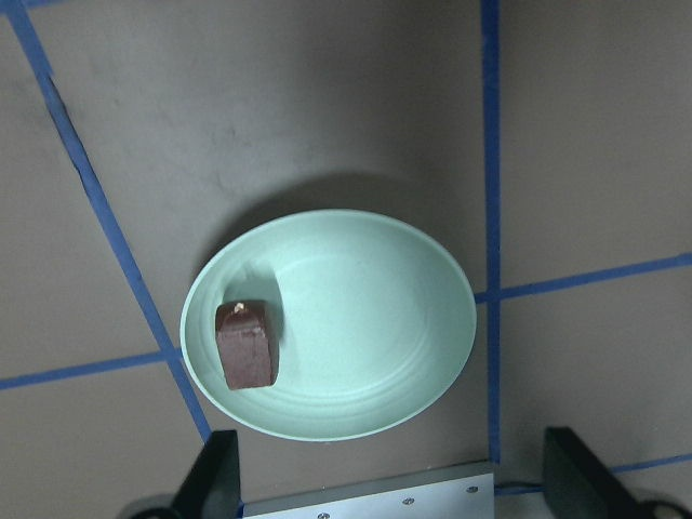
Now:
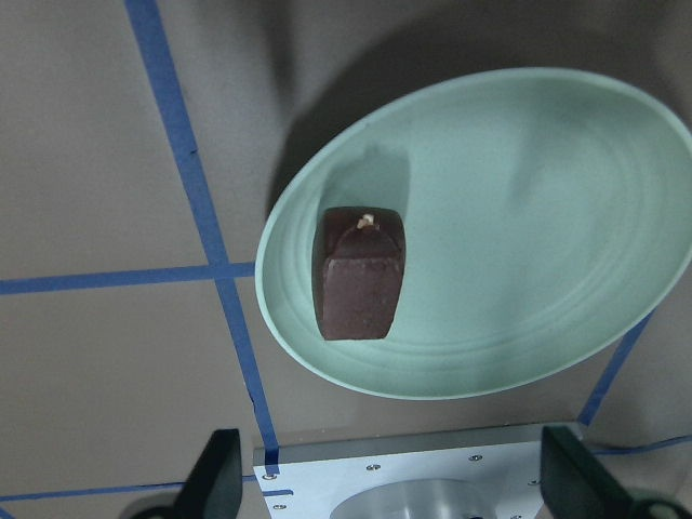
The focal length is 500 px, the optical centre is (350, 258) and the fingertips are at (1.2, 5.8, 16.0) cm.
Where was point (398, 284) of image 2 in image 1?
[267, 346]
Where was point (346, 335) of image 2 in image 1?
[244, 385]
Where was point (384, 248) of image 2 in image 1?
[251, 322]
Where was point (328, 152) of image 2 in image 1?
[211, 266]
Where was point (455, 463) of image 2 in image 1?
[393, 507]
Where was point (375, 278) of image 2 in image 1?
[250, 343]
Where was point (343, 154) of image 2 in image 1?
[227, 268]
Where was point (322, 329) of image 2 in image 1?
[227, 383]
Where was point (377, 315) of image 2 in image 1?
[261, 368]
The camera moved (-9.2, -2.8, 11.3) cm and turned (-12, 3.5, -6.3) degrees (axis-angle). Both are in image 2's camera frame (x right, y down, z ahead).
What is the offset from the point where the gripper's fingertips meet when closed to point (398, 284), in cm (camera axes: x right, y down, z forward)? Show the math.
Match in image 1: (267, 346)
Lens distortion: small
Without the rotation = (267, 346) rotated by (12, -3.5, 6.3) degrees = (233, 230)
Shift in x = 233 - 398 = -165 px
Pixels from centre = 233 - 350 = -117 px
Depth = (focal length * move right - pixels from centre * move ahead) / shift = (500 * (-9.2) - (-117) * 11.3) / (-165) = (-4600 - (-1322.1)) / (-165) = -3277.9 / (-165) = 19.9 cm
Right of the camera = (x - centre x) * depth / focal length = (398 - 350) * 19.9 / 500 = 1.9 cm
Down from the camera = (y - centre y) * depth / focal length = (284 - 258) * 19.9 / 500 = 1.0 cm
From the fingertips = (right, down, depth) - fingertips = (1.9, 1.0, 19.9) - (1.2, 5.8, 16.0) = (0.7, -4.8, 3.9) cm
Between the fingers? no
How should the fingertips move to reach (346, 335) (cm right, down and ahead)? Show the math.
Match in image 1: (244, 385)
Lens distortion: small
Without the rotation = (244, 385) rotated by (12, -3.5, 6.3) degrees = (208, 265)
Shift in x = 208 - 346 = -138 px
Pixels from centre = 208 - 350 = -142 px
Depth = (focal length * move right - pixels from centre * move ahead) / shift = (500 * (-9.2) - (-142) * 11.3) / (-138) = (-4600 - (-1604.6)) / (-138) = -2995.4 / (-138) = 21.7 cm
Right of the camera = (x - centre x) * depth / focal length = (346 - 350) * 21.7 / 500 = -0.2 cm
Down from the camera = (y - centre y) * depth / focal length = (335 - 258) * 21.7 / 500 = 3.3 cm
From the fingertips = (right, down, depth) - fingertips = (-0.2, 3.3, 21.7) - (1.2, 5.8, 16.0) = (-1.4, -2.5, 5.7) cm
Between the fingers? no
